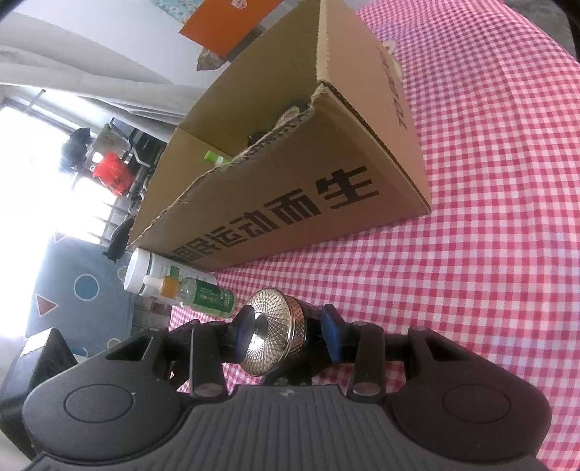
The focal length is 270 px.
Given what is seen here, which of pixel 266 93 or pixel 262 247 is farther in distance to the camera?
pixel 266 93

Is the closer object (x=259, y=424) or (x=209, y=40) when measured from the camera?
(x=259, y=424)

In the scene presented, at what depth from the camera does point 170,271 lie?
0.276 meters

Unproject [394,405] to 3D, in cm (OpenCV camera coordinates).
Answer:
(2.4, 3.6, 4.9)

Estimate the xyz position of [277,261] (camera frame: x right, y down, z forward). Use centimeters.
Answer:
(-1.0, 1.5, 25.0)

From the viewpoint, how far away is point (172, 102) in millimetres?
1011

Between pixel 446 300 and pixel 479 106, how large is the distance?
0.470ft

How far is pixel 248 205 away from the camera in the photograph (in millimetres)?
172

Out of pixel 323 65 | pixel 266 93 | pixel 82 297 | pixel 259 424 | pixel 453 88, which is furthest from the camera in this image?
pixel 82 297

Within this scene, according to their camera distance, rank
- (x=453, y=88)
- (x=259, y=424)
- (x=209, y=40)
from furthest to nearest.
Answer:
1. (x=209, y=40)
2. (x=453, y=88)
3. (x=259, y=424)

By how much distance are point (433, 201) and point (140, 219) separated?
1.055 ft

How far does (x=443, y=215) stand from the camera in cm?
14.7

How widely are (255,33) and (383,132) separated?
0.915m

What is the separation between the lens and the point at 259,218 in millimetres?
188

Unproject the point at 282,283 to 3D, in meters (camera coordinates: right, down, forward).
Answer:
(-0.005, 0.033, 0.233)

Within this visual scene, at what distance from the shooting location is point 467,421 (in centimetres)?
4.0

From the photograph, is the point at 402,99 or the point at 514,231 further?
the point at 402,99

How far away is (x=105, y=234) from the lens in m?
1.840

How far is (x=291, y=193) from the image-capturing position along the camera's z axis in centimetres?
15.5

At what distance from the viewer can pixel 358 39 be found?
151mm

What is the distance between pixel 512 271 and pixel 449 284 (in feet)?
0.126

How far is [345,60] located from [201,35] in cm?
91.2

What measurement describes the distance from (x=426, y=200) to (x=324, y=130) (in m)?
0.081
